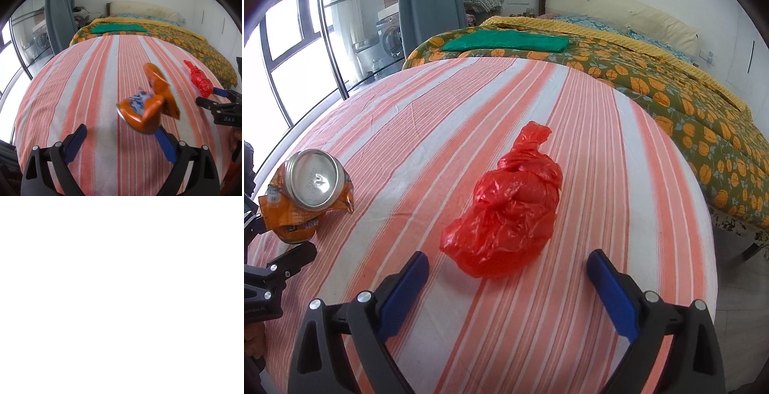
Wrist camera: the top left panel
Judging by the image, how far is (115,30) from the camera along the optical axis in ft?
1.386

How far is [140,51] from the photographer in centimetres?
25.8

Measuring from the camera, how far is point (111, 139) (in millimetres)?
107

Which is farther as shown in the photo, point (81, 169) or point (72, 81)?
point (72, 81)

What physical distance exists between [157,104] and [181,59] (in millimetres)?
296

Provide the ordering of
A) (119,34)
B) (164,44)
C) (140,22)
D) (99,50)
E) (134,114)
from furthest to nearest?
(140,22) → (119,34) → (164,44) → (99,50) → (134,114)

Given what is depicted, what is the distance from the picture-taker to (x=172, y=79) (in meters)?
0.176

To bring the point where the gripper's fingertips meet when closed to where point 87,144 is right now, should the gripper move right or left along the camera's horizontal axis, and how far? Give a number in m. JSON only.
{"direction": "left", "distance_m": 0.042}

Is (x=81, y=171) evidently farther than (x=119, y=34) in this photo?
No

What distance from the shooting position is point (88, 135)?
10.9 centimetres

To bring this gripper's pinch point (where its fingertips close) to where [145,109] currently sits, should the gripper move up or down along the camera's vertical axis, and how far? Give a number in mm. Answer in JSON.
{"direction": "up", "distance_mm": 29}

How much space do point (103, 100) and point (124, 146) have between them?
0.249 ft

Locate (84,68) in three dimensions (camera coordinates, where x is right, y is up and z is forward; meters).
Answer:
(-0.088, 0.077, 0.199)

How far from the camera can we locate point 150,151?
0.096m

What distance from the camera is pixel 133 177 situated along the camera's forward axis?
7.7cm

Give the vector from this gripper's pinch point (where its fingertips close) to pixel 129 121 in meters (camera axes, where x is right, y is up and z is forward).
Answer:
(0.006, 0.019, -0.061)

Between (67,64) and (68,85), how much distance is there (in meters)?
0.103

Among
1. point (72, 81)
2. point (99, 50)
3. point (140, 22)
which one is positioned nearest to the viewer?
point (72, 81)

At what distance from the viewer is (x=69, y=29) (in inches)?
44.10

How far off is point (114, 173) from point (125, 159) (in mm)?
22

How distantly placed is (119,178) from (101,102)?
0.111 meters

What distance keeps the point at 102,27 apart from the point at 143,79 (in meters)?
0.557

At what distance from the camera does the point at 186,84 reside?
16.8 centimetres

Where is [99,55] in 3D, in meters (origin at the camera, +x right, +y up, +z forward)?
(-0.061, 0.130, 0.237)

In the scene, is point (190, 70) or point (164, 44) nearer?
point (190, 70)

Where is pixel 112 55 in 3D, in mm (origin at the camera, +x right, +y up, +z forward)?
(-23, 126, 235)

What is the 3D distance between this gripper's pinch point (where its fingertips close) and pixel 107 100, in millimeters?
42
